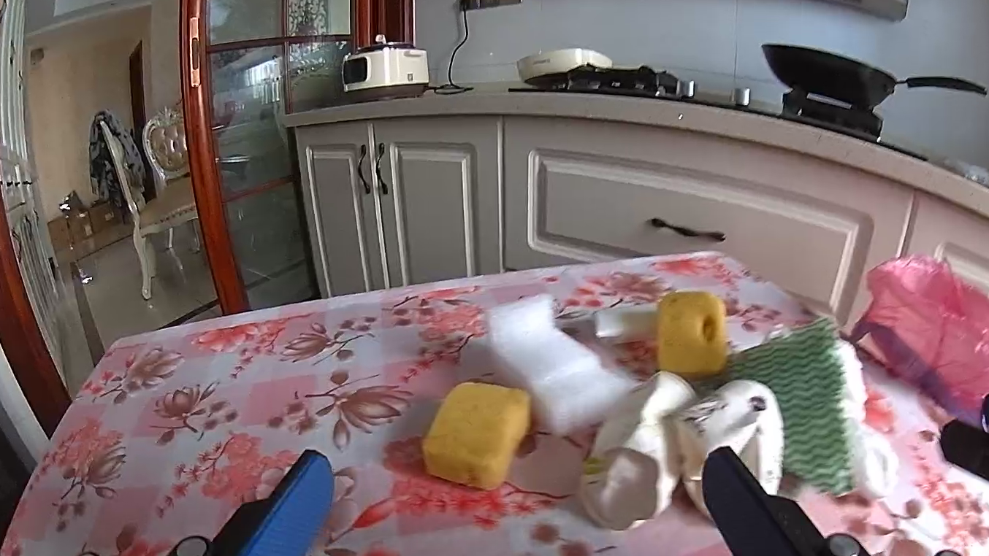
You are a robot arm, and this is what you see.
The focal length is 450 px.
Q1. If the black wok and the yellow sponge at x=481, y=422 traded places, would the black wok then be on the right or left of the yellow sponge in the photo?
A1. left

Q2. Someone facing the camera is told to glance toward the green patterned cloth at x=797, y=363. With 12 o'clock straight ahead, should they glance nearer 9 o'clock or 3 o'clock?
A2. 9 o'clock

Q3. Always grabbing the leftmost remaining item in view, which of the yellow sponge or the black wok gets picked second?
A3. the black wok

Q4. Rebuilding this photo as paper cutout layers, should the black wok be placed in front of the white foam block at x=566, y=379?
A4. no

